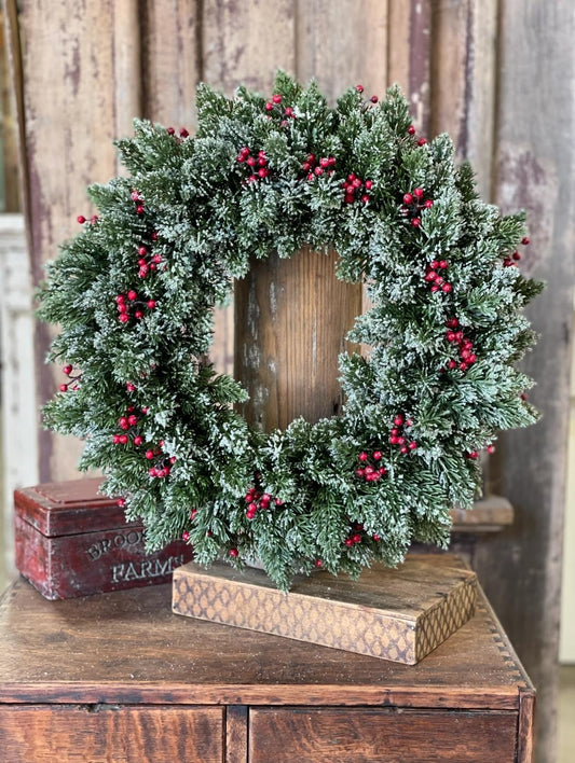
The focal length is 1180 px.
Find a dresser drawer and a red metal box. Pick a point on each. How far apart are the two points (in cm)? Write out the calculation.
Dresser drawer: at (380, 736), depth ≈ 122.3 cm
Red metal box: at (85, 543), depth ≈ 143.2 cm
Offset in the image plane ≈ 38.3 cm
Depth offset = 143.2 − 122.3 = 20.9 cm
Total distance = √(offset in the image plane² + depth offset²) = √(38.3² + 20.9²) = 43.6 cm
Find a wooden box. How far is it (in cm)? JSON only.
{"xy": [339, 606], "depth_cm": 129.4}
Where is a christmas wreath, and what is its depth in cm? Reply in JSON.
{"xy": [385, 392], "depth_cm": 126.8}
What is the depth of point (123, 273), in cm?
127.1
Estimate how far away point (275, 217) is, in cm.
126.0
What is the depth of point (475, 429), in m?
1.278
